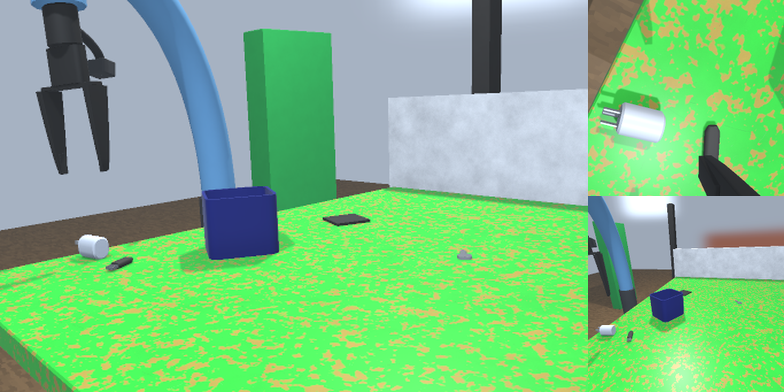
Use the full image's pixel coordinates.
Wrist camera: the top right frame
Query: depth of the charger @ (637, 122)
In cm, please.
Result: Close to 24.6 centimeters.
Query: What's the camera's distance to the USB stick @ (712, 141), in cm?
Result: The camera is 29.3 centimeters from the USB stick @ (712, 141).
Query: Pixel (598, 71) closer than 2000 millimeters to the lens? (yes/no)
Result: Yes.
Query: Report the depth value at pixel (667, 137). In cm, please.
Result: Its depth is about 29.1 centimeters.
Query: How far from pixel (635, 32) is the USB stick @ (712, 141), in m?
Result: I'd say 0.128 meters.
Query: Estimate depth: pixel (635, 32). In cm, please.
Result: It's 26.0 centimeters away.
